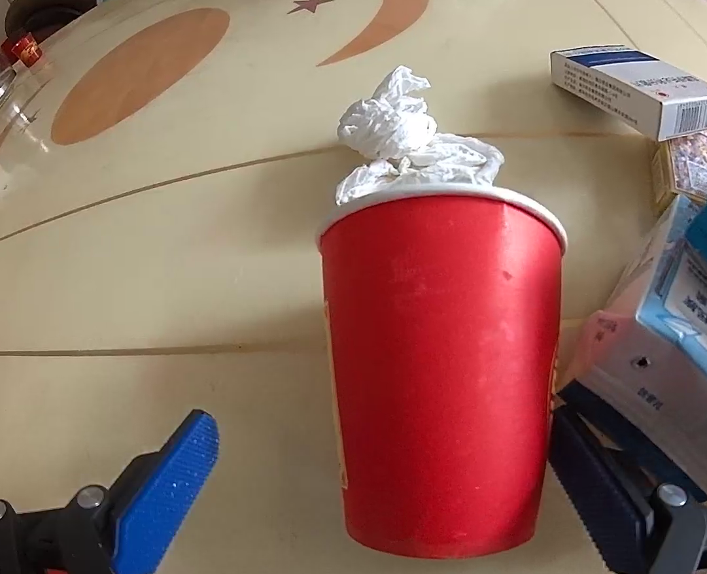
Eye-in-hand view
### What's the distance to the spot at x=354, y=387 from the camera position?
About 9.3 cm.

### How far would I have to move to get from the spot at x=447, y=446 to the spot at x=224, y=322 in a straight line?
About 11.8 cm.

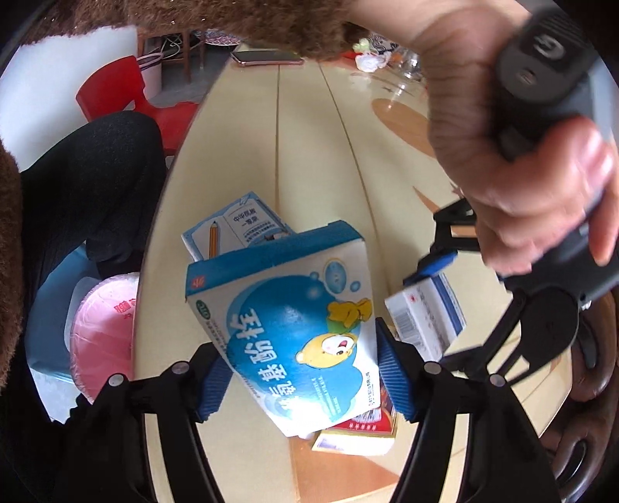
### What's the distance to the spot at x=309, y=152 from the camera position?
About 26.8 cm.

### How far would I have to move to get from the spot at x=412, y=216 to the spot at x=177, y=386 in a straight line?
About 27.8 cm.

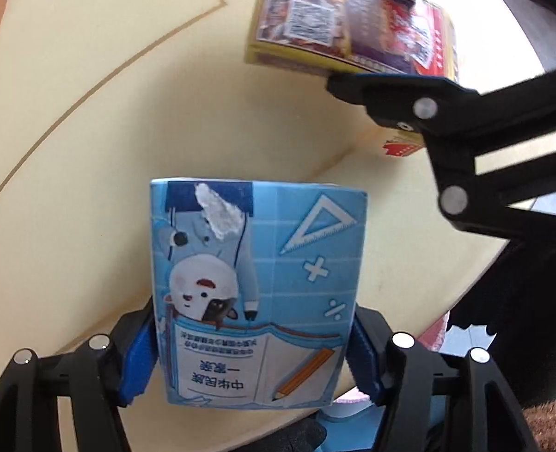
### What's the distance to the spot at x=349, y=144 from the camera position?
About 13.1 cm.

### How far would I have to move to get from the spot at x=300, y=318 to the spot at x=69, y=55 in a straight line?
About 17.1 cm.

